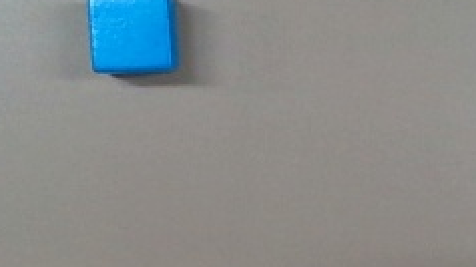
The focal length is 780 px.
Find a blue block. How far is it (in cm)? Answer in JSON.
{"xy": [131, 23], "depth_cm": 48.2}
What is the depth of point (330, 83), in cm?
53.7
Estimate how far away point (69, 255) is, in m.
0.55
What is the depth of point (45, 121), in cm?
53.6
